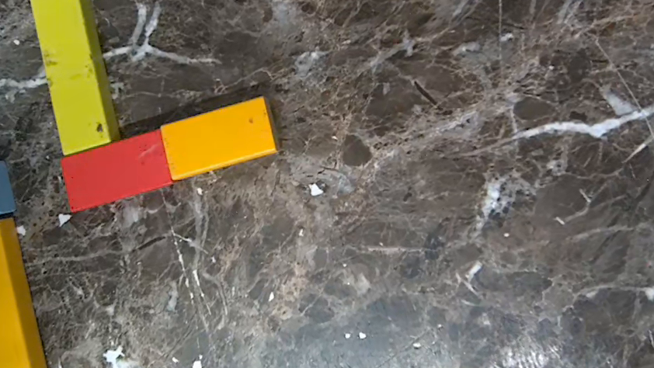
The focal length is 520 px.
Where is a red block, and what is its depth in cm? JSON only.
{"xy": [122, 170], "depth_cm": 29.0}
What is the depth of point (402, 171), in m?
0.291
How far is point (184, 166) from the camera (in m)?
0.287
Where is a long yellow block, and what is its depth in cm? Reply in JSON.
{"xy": [60, 5], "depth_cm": 29.7}
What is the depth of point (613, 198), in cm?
28.1
